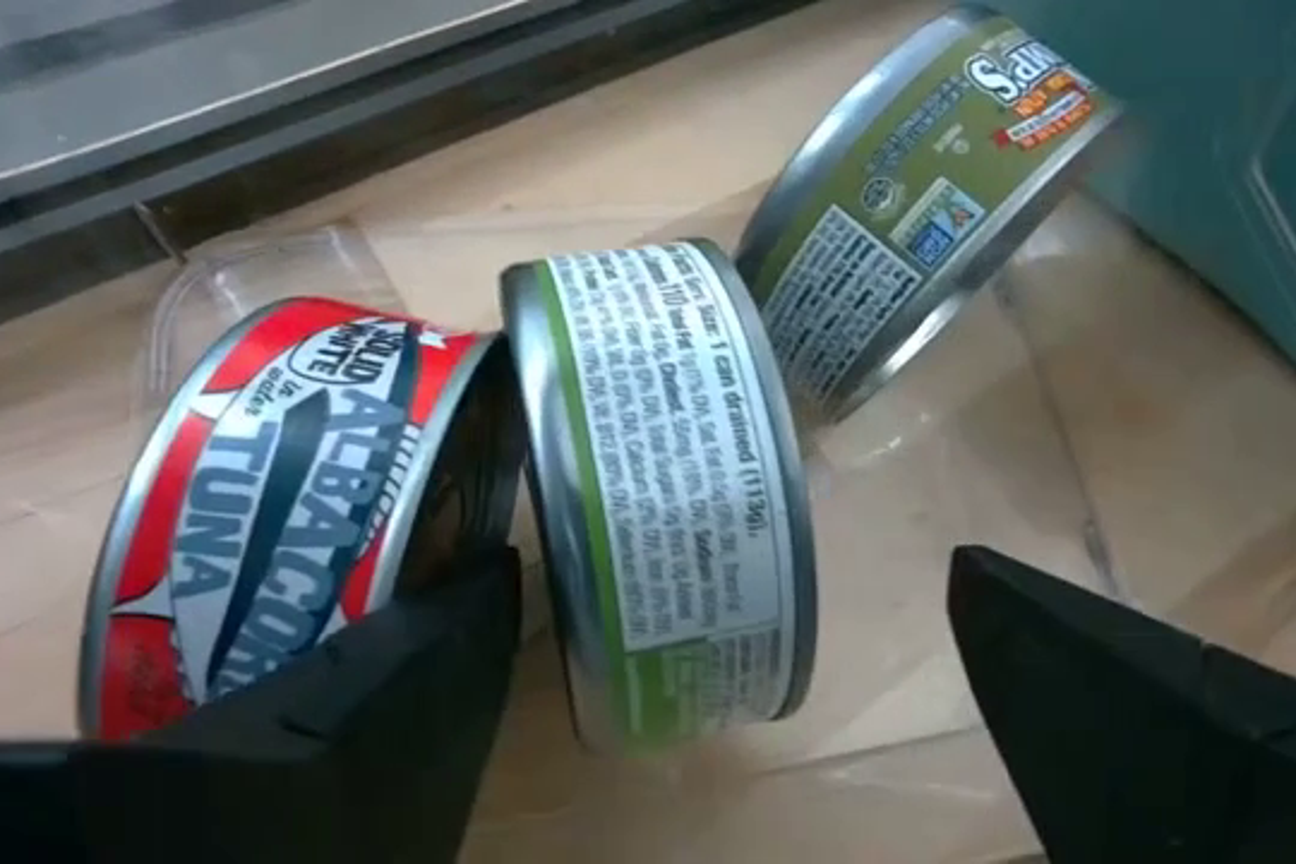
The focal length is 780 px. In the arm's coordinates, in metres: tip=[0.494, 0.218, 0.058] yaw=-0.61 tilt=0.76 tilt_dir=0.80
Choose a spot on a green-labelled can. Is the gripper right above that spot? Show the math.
Green-labelled can: pixel (663, 481)
Going straight down, the gripper lands at: (741, 574)
Offset right in the picture ≈ -0.015 m
Offset up in the picture ≈ 0.005 m
Picture right, in the arm's axes = (cos(yaw), sin(yaw)) = (cos(-0.61), sin(-0.61)) = (0.820, -0.573)
Picture up, in the arm's axes = (-sin(yaw), cos(yaw)) = (0.573, 0.820)
Move = offset right × picture right + offset up × picture up = -0.015 × (0.820, -0.573) + 0.005 × (0.573, 0.820) = (-0.009, 0.013) m
Goal = tip + move = (0.494, 0.218) + (-0.009, 0.013) = (0.485, 0.231) m
Length of the move = √((-0.009)² + 0.013²) = 0.016 m
Lined up (within 0.02 m)? 0.016 < 0.02, so yes
